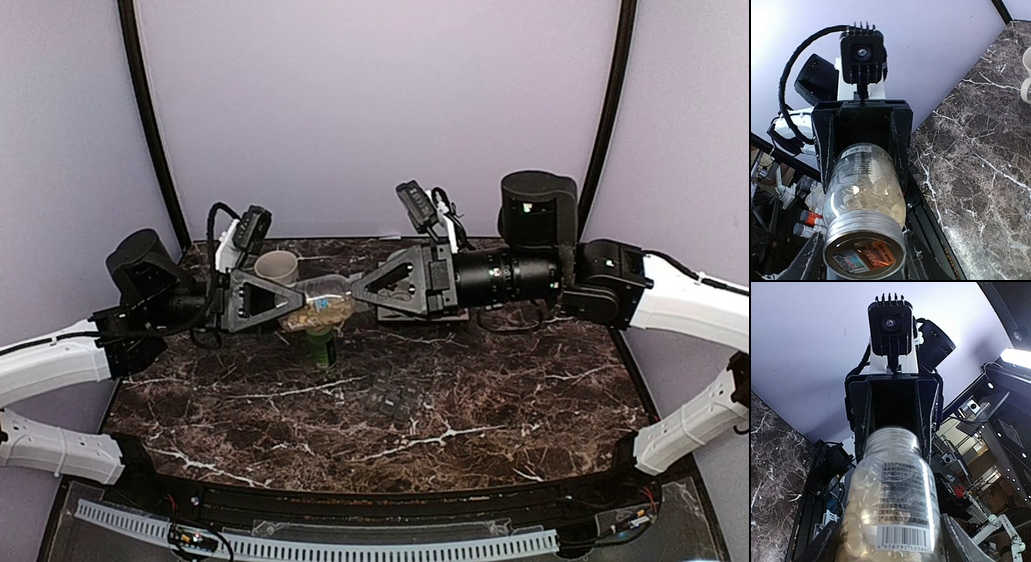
In the direction the gripper is pointing, how far off is the pills @ (868, 195)? Roughly is fine. Tell me briefly.
2 centimetres from the fingertips.

Does the ray from the fingers go within 3 centimetres of the pills @ (868, 195)? (Y/N)
Y

